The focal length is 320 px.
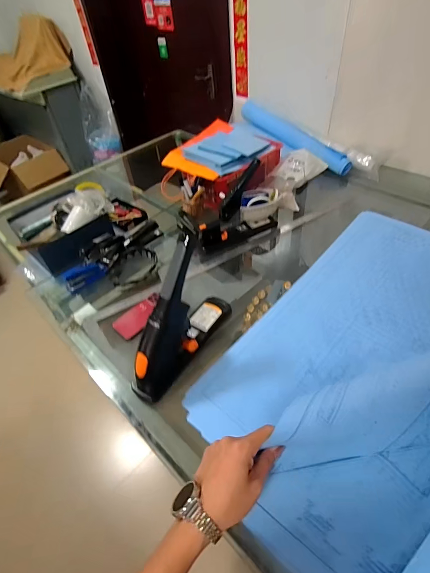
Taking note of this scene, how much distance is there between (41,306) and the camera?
106.7 cm

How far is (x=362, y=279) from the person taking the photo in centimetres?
93.4

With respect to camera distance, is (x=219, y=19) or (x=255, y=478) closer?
(x=255, y=478)

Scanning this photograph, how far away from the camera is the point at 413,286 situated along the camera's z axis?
0.89 m

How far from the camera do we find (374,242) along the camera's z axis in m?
1.04

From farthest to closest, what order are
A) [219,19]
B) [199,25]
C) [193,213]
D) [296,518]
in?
[199,25]
[219,19]
[193,213]
[296,518]

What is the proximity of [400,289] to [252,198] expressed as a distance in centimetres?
54.2

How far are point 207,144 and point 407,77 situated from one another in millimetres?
803

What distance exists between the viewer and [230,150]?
1.21 m

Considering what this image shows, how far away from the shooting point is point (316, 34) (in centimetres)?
134.1

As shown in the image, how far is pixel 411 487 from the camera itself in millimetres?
461

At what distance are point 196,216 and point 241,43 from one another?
1.04m

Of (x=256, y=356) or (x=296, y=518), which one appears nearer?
(x=296, y=518)

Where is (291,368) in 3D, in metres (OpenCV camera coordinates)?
(0.178, 0.190, 0.751)

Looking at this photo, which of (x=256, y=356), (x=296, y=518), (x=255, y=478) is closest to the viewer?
(x=255, y=478)

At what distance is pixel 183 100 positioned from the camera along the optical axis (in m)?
2.54

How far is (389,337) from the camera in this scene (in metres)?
0.78

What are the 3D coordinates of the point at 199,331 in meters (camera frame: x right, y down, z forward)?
(-0.041, 0.117, 0.833)

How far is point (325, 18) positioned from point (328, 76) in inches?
7.85

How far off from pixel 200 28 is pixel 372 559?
108.50 inches

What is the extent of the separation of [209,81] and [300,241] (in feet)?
4.45

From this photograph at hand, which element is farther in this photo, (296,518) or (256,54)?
(256,54)

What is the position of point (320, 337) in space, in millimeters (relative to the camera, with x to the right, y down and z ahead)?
(262, 127, 793)
